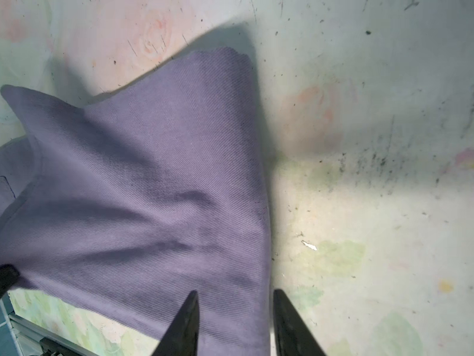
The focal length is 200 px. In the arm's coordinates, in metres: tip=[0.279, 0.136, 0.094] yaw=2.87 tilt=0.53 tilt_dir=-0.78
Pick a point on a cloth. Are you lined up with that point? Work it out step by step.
Cloth: pixel (135, 221)
Spot straight below the gripper: (275, 229)
Error right in the picture ≈ -0.106 m
Error up in the picture ≈ 0.006 m
Picture right, in the arm's axes = (cos(yaw), sin(yaw)) = (cos(2.87), sin(2.87)) = (-0.963, 0.268)
Picture up, in the arm's axes = (-sin(yaw), cos(yaw)) = (-0.268, -0.963)
Move = error right × picture right + error up × picture up = -0.106 × (-0.963, 0.268) + 0.006 × (-0.268, -0.963) = (0.100, -0.034) m
Target = tip + move = (0.279, 0.136) + (0.100, -0.034) = (0.379, 0.102) m
Length of the move = √(0.100² + (-0.034)²) = 0.106 m
Lined up (within 0.02 m)? 0.106 ≥ 0.02, so no
